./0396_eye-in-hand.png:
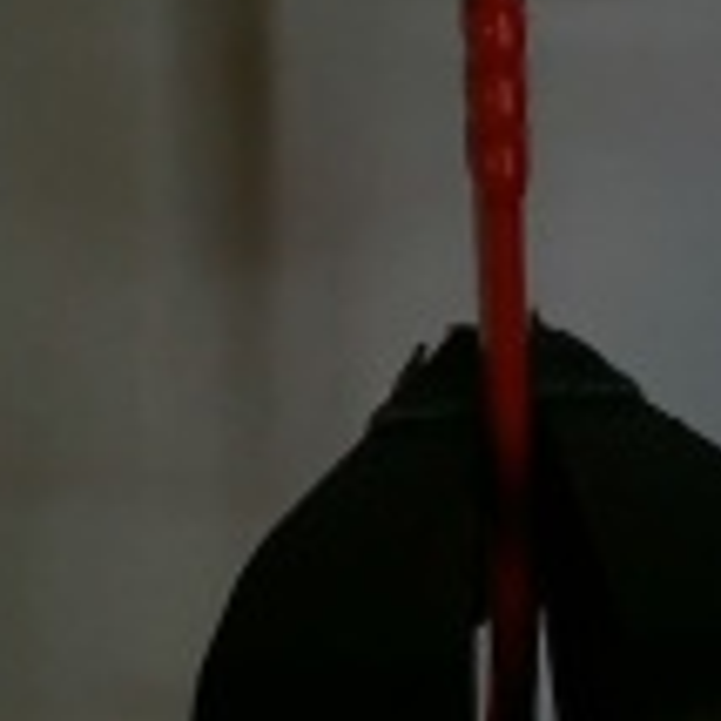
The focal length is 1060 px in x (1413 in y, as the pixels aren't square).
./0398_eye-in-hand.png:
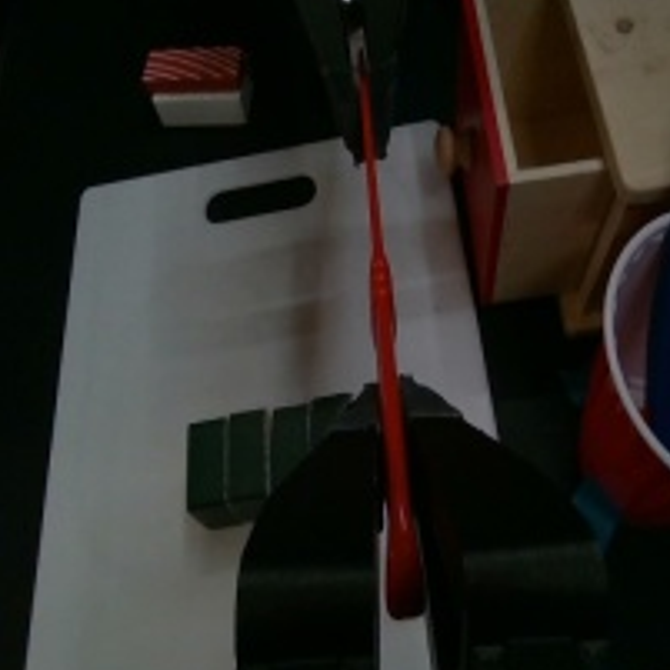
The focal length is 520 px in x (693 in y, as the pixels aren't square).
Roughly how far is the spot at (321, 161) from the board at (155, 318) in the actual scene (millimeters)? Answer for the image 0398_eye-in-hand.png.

139

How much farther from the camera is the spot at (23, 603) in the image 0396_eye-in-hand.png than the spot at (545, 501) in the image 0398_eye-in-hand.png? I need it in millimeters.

182

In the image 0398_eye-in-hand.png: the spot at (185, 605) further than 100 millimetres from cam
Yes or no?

yes

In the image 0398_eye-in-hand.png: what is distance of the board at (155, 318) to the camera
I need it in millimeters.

349

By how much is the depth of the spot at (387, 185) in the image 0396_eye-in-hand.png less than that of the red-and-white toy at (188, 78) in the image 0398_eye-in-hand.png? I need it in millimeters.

141

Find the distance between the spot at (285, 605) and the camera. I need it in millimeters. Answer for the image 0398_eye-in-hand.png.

71

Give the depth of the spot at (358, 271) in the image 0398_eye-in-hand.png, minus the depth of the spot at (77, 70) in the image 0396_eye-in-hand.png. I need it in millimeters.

100

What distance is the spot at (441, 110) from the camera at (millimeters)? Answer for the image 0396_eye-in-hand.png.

235

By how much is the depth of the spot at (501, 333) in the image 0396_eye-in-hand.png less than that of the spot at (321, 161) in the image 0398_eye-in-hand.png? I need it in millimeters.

267

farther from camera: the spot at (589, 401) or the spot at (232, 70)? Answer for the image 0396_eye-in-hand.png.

spot at (232, 70)

